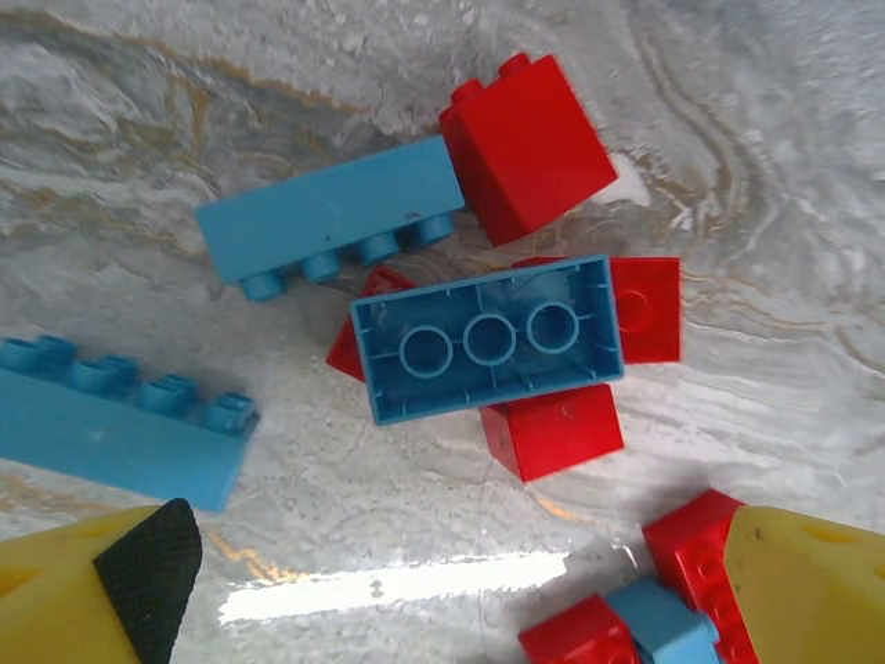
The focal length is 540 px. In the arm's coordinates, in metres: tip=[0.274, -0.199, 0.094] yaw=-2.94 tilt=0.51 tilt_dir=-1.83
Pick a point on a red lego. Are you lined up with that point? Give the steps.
Red lego: at (527, 152)
Spot straight below the gripper: (395, 445)
Gap right in the image ≈ 0.031 m
Gap up in the image ≈ 0.083 m
Image right, in the arm's axes = (cos(yaw), sin(yaw)) = (cos(-2.94), sin(-2.94)) = (-0.980, -0.200)
Image up, in the arm's axes = (-sin(yaw), cos(yaw)) = (0.200, -0.980)
Move = gap right × image right + gap up × image up = 0.031 × (-0.980, -0.200) + 0.083 × (0.200, -0.980) = (-0.014, -0.088) m
Goal = tip + move = (0.274, -0.199) + (-0.014, -0.088) = (0.260, -0.287) m
Length of the move = √((-0.014)² + (-0.088)²) = 0.089 m
Lined up (within 0.02 m)? 0.089 ≥ 0.02, so no
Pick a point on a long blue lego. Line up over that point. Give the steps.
Long blue lego: at (87, 421)
Spot straight below the gripper: (395, 445)
Gap right in the image ≈ -0.074 m
Gap up in the image ≈ 0.015 m
Image right, in the arm's axes = (cos(yaw), sin(yaw)) = (cos(-2.94), sin(-2.94)) = (-0.980, -0.200)
Image up, in the arm's axes = (-sin(yaw), cos(yaw)) = (0.200, -0.980)
Move = gap right × image right + gap up × image up = -0.074 × (-0.980, -0.200) + 0.015 × (0.200, -0.980) = (0.076, 0.000) m
Goal = tip + move = (0.274, -0.199) + (0.076, 0.000) = (0.350, -0.199) m
Length of the move = √(0.076² + 0.000²) = 0.076 m
Lined up before moving (within 0.02 m)? 0.076 ≥ 0.02, so no
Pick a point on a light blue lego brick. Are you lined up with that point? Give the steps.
Light blue lego brick: at (523, 332)
Spot straight below the gripper: (395, 445)
Gap right in the image ≈ 0.028 m
Gap up in the image ≈ 0.035 m
Image right, in the arm's axes = (cos(yaw), sin(yaw)) = (cos(-2.94), sin(-2.94)) = (-0.980, -0.200)
Image up, in the arm's axes = (-sin(yaw), cos(yaw)) = (0.200, -0.980)
Move = gap right × image right + gap up × image up = 0.028 × (-0.980, -0.200) + 0.035 × (0.200, -0.980) = (-0.020, -0.040) m
Goal = tip + move = (0.274, -0.199) + (-0.020, -0.040) = (0.254, -0.239) m
Length of the move = √((-0.020)² + (-0.040)²) = 0.045 m
Lined up (within 0.02 m)? 0.045 ≥ 0.02, so no
